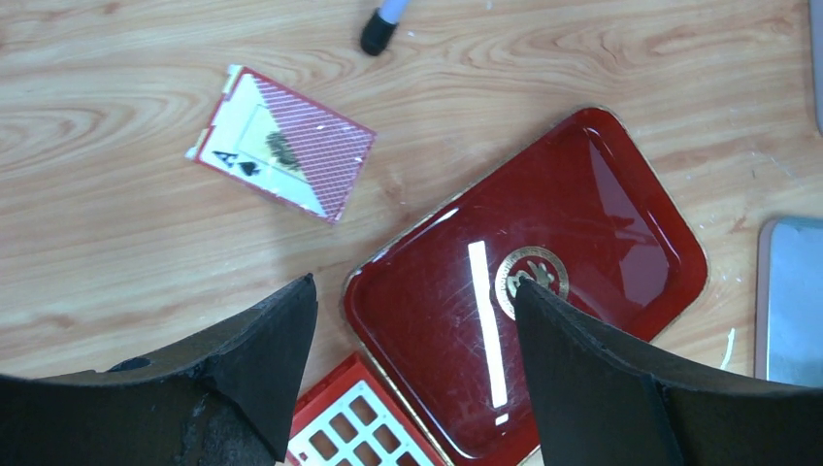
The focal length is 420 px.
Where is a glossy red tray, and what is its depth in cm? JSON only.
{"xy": [567, 220], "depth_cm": 30.6}
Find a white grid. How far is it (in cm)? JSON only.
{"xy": [301, 447], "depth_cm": 23.3}
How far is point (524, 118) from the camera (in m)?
0.307
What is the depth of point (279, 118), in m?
0.252
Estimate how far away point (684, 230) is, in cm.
30.7
